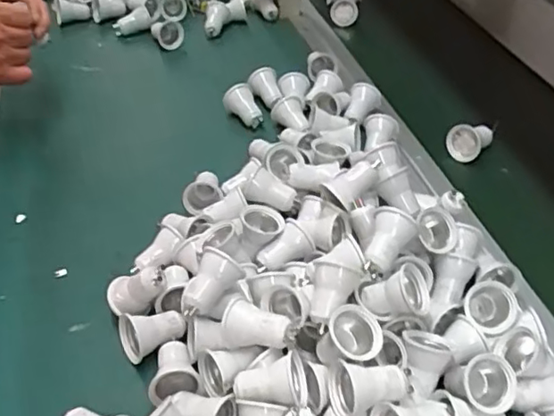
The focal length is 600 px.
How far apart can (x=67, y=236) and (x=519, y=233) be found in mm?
418

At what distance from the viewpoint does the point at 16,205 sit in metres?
0.529

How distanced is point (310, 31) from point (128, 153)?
1.148 ft

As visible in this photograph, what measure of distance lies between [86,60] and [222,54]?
17.5 centimetres

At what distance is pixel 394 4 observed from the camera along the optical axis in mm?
792

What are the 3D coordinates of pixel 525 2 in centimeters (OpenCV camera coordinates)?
(30.1, -25.0, 74.7)

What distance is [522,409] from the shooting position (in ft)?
1.199

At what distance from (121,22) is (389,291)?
0.562 metres

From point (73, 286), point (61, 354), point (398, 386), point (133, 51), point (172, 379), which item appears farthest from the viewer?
point (133, 51)

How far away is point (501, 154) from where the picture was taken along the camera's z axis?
1.980 ft

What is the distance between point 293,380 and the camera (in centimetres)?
35.5

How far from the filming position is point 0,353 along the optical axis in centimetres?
41.3

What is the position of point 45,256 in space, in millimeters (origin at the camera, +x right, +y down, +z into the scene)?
(-191, 40, 486)

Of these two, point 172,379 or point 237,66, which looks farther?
point 237,66

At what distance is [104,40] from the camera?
0.785 meters

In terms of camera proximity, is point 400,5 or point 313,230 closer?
point 313,230

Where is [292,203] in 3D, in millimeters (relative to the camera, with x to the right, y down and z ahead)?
(12, -4, 497)

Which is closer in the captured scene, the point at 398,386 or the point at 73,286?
the point at 398,386

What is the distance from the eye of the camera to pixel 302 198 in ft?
1.629

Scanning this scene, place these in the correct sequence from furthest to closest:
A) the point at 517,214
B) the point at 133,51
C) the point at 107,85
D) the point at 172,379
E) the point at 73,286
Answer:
the point at 133,51 > the point at 107,85 > the point at 517,214 > the point at 73,286 > the point at 172,379

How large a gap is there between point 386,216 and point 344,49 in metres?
0.479

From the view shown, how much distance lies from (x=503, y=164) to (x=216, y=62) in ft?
1.280

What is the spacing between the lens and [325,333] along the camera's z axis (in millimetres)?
378
